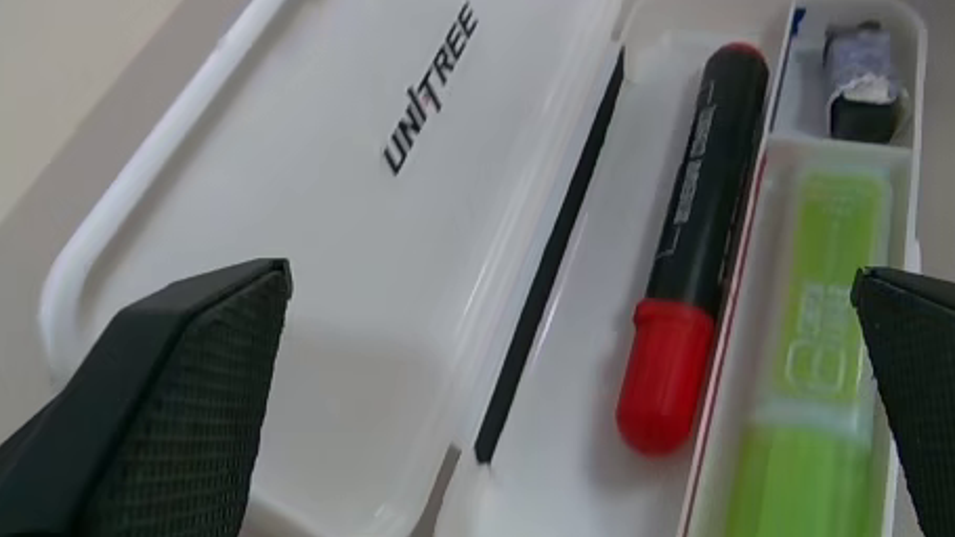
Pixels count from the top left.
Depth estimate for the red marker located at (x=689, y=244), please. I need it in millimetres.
208

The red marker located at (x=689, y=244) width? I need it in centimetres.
1.7

